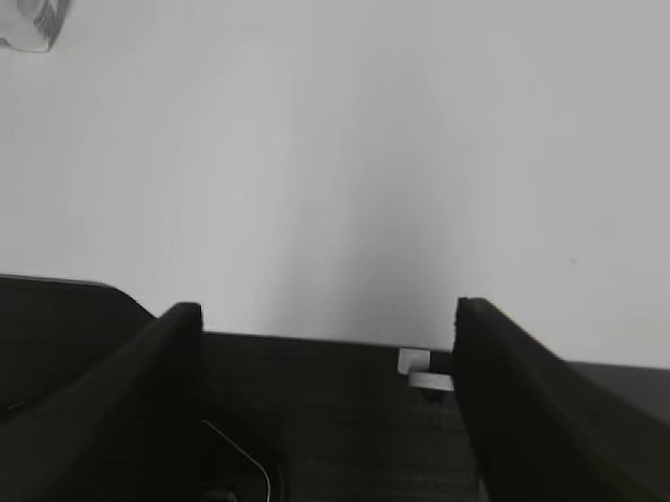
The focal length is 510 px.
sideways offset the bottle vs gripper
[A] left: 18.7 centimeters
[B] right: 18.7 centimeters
A
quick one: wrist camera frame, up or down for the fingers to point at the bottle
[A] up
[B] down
A
